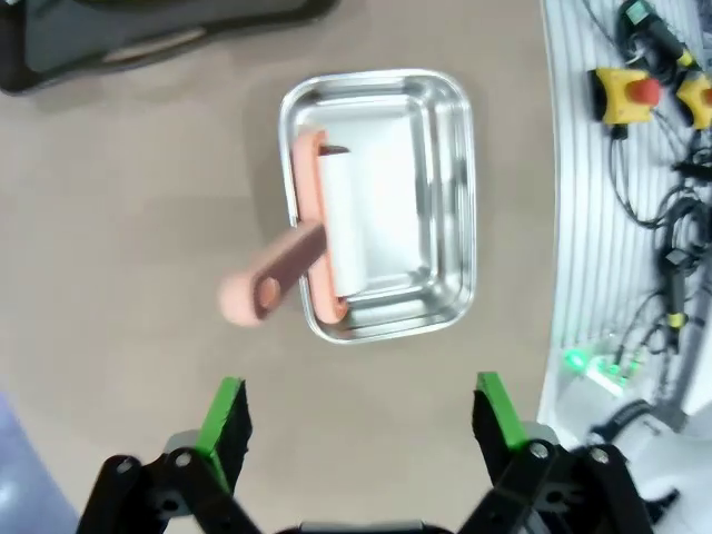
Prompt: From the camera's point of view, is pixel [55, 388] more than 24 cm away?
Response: Yep.

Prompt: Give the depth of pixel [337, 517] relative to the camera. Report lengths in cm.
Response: It's roughly 42.5 cm from the lens.

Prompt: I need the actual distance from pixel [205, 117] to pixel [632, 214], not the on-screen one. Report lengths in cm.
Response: They're about 62.2 cm apart.

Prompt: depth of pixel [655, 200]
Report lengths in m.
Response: Pixel [655, 200] sits about 0.549 m away.

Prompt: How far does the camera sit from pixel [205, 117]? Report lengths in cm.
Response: 27.5 cm from the camera.

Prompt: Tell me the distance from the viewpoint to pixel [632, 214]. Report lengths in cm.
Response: Roughly 54.2 cm from the viewpoint.

